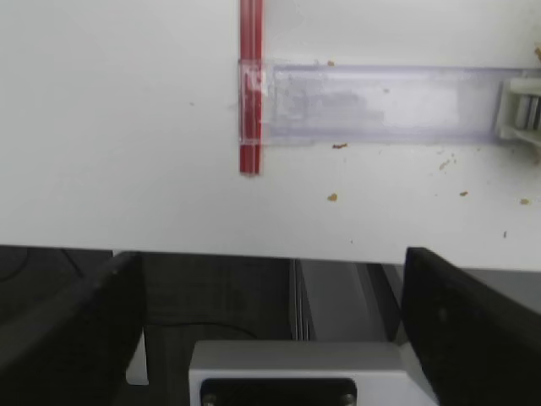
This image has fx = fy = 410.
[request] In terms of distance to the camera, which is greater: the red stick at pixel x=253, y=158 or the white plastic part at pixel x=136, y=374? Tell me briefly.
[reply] It's the white plastic part.
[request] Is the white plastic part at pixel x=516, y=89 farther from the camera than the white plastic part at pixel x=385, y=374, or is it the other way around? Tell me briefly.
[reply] The white plastic part at pixel x=385, y=374 is the farther one.
